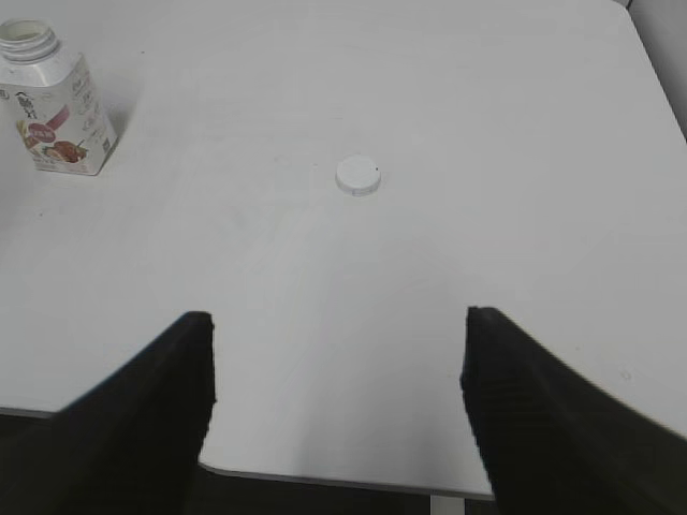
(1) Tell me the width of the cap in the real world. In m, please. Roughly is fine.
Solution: 0.04 m.
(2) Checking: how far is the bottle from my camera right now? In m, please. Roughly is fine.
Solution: 0.40 m.
